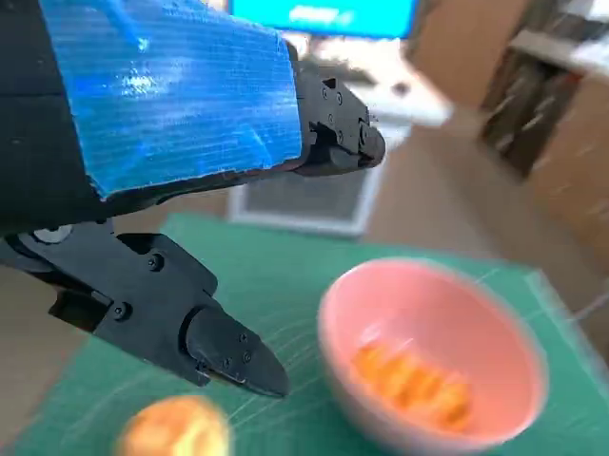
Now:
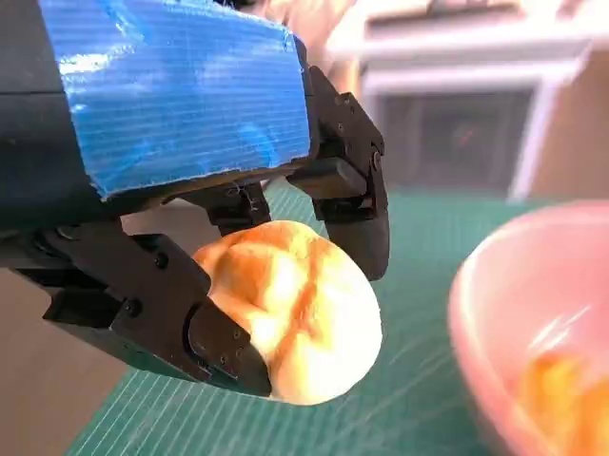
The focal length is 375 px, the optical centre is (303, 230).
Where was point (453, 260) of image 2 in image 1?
[316, 283]
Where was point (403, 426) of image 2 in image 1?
[284, 394]
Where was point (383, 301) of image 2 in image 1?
[269, 312]
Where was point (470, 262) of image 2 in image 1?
[331, 291]
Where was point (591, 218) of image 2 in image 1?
[394, 267]
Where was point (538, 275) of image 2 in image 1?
[366, 298]
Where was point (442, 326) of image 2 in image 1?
[308, 329]
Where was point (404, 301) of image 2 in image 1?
[283, 312]
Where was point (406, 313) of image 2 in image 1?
[285, 321]
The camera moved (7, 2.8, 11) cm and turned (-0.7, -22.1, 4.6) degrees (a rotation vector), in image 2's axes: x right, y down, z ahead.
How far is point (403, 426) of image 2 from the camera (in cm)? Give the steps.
In image 1: (284, 394)
Lens distortion: small
Corrected for the turn = (284, 394) rotated by (0.7, 22.1, -4.6) degrees = (447, 394)
Disparity in x = 447 - 403 = 44 px
Pixels from centre = 447 - 303 = 144 px
Depth = (focal length × move right - pixels from centre × move ahead) / disparity = (375 × 7 - 144 × 11) / 44 = (2625 - 1584) / 44 = 1041 / 44 = 23.7 cm
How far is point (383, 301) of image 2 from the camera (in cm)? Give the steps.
In image 1: (269, 312)
Lens distortion: small
Corrected for the turn = (269, 312) rotated by (0.7, 22.1, -4.6) degrees = (424, 307)
Disparity in x = 424 - 383 = 41 px
Pixels from centre = 424 - 303 = 121 px
Depth = (focal length × move right - pixels from centre × move ahead) / disparity = (375 × 7 - 121 × 11) / 41 = (2625 - 1331) / 41 = 1294 / 41 = 31.6 cm
